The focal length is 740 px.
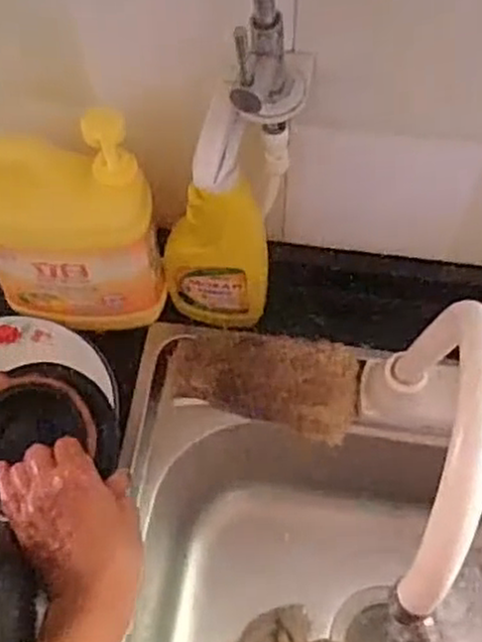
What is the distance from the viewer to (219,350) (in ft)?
2.086

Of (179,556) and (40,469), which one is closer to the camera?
(40,469)

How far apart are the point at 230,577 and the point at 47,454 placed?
0.298m

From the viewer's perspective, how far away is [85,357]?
63.8 cm

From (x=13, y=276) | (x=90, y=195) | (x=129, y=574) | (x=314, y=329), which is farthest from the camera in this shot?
(x=314, y=329)

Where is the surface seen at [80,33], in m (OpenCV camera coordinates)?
(-0.112, -0.200, 0.514)

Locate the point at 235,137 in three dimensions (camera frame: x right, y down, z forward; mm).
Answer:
(-4, -126, 510)

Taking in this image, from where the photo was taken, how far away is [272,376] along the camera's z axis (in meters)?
0.616

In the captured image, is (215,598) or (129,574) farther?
(215,598)

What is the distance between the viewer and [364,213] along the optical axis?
65.1 centimetres

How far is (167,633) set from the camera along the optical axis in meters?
0.710

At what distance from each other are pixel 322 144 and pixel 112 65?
0.188m

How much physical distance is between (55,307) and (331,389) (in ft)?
0.806

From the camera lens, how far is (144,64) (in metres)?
0.521

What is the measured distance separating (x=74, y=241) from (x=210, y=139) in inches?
5.59

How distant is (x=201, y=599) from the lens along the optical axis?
2.383 feet

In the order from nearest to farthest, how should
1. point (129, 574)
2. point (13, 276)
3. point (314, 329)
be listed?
1. point (129, 574)
2. point (13, 276)
3. point (314, 329)

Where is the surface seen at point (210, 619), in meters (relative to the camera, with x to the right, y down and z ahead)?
(-0.030, 0.296, 0.725)

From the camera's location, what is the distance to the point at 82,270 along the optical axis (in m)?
0.587

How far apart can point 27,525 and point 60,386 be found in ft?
0.353

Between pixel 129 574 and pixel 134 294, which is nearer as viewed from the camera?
pixel 129 574

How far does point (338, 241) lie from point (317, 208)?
0.121 feet

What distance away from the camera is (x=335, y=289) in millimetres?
684
